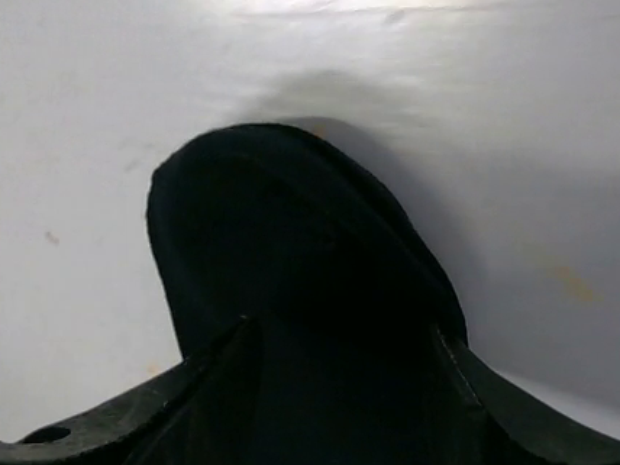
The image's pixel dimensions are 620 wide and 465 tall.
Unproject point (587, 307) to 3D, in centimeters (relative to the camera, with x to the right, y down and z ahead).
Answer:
(6.3, 1.7, 12.4)

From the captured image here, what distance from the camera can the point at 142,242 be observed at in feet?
0.584

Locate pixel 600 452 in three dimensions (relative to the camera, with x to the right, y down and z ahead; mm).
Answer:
(34, 26, 62)

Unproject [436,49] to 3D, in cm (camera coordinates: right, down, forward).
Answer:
(2.7, -3.9, 12.0)

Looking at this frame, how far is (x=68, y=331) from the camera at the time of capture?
210 mm

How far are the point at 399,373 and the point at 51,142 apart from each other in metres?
0.124

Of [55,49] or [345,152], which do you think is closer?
[345,152]

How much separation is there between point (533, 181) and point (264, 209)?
0.065 metres

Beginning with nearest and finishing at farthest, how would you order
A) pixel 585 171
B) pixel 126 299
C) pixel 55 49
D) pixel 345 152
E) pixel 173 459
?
pixel 173 459 → pixel 585 171 → pixel 345 152 → pixel 55 49 → pixel 126 299

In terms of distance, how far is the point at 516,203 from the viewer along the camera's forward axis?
0.407ft

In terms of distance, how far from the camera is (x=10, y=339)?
8.96 inches

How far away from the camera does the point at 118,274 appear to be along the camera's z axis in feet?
0.617

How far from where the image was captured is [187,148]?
0.149 meters

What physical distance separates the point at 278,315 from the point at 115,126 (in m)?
0.070

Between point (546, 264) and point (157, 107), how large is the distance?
108 mm

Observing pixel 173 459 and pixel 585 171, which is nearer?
pixel 173 459

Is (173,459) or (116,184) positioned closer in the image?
(173,459)

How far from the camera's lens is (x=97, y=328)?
0.202 m

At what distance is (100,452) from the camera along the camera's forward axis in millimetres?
65

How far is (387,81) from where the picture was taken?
0.128 meters

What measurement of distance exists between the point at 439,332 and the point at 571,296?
0.104 ft

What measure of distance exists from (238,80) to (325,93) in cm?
2.3

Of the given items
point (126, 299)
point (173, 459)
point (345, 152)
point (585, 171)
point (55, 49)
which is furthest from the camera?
point (126, 299)
